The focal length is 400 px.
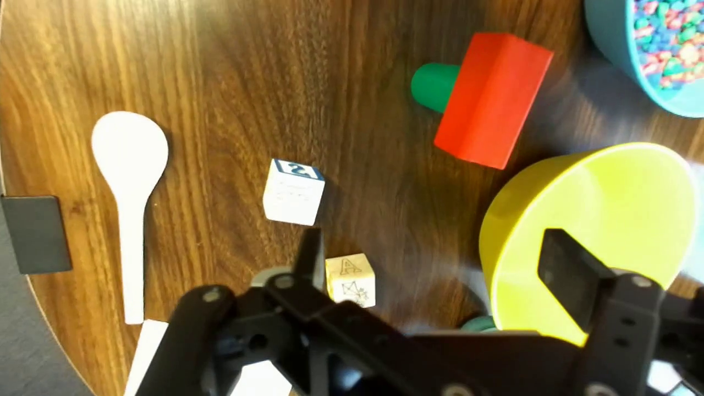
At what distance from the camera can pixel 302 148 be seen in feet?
0.88

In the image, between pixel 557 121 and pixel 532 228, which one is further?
pixel 532 228

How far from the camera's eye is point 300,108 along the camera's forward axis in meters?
0.26

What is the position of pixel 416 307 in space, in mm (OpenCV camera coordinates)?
(53, 93, 350)

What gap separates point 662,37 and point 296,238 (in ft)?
0.93

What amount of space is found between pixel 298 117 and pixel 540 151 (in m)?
0.20

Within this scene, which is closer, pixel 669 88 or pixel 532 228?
pixel 669 88

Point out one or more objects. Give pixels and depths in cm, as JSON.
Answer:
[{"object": "white block", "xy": [292, 193], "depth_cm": 24.4}, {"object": "orange block", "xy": [494, 102], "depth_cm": 19.1}, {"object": "green block", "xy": [434, 87], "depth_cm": 24.2}]

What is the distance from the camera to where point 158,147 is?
9.20 inches

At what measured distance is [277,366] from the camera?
0.378 ft

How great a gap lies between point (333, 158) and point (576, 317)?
0.589ft

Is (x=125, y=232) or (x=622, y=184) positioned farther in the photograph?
(x=622, y=184)

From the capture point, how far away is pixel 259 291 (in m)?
0.12

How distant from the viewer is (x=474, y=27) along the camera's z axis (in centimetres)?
26.8

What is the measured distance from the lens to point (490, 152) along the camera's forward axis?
202mm

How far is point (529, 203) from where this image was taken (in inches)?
9.95

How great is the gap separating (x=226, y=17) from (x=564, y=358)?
0.23 m

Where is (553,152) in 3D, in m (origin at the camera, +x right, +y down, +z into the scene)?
(0.160, -0.038, 0.326)
